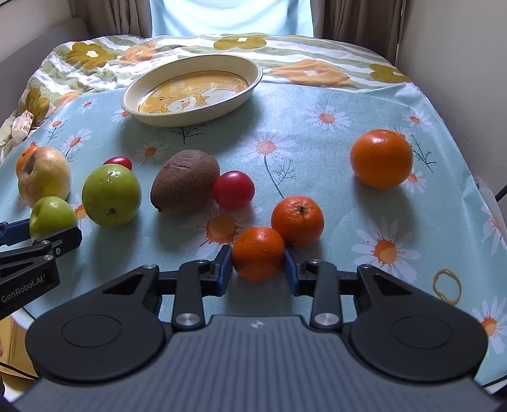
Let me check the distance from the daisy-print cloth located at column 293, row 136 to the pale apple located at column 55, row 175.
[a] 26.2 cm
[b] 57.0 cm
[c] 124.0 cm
[a] 26.2 cm
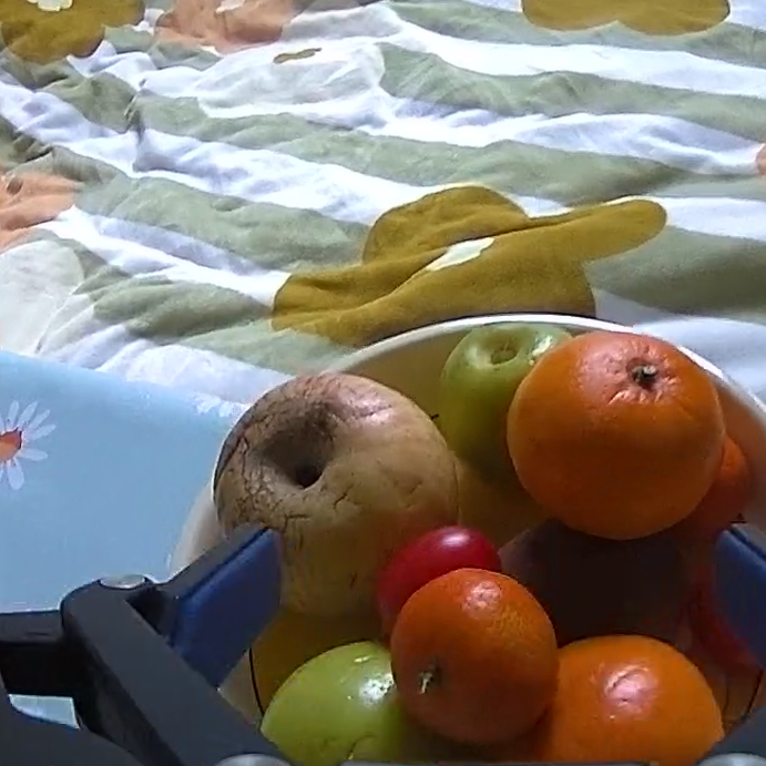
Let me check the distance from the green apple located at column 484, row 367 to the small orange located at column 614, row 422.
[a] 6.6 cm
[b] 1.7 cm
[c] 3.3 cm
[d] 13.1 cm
[a] 6.6 cm
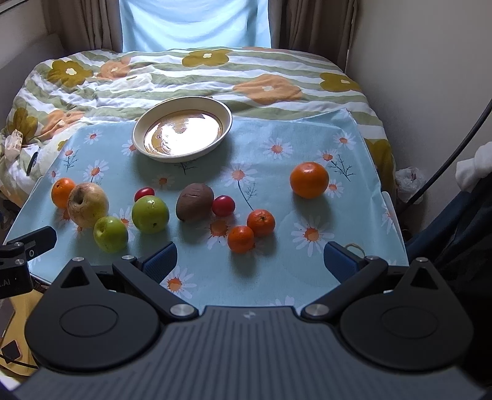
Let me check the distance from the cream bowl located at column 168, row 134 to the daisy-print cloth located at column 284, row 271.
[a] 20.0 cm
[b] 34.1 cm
[b] 34.1 cm
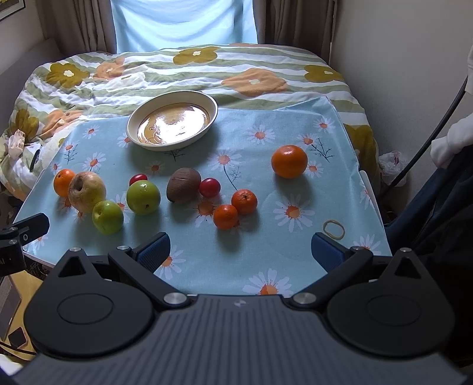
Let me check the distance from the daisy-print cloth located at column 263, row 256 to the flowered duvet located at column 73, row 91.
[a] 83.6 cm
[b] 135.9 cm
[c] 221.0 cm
[b] 135.9 cm
